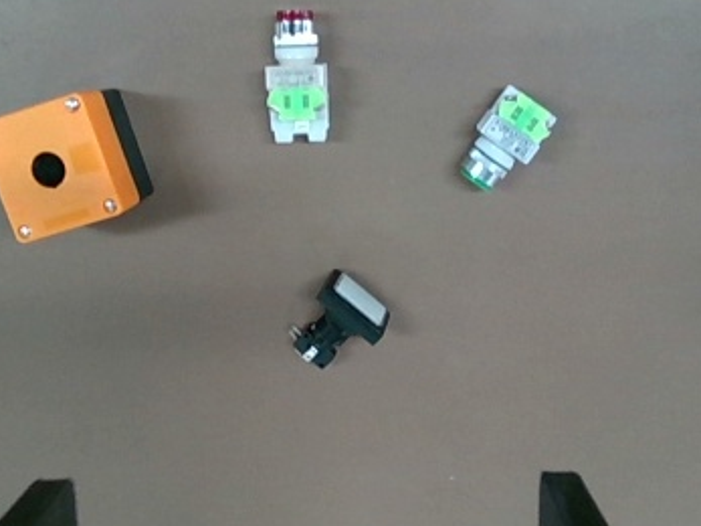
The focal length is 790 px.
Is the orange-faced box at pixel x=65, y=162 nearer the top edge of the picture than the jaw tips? Yes.
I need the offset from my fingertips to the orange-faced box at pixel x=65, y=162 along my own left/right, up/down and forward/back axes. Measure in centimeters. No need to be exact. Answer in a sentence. Your fingertips get to the orange-faced box if you move the hand 17 cm to the left, 6 cm up and 31 cm forward.
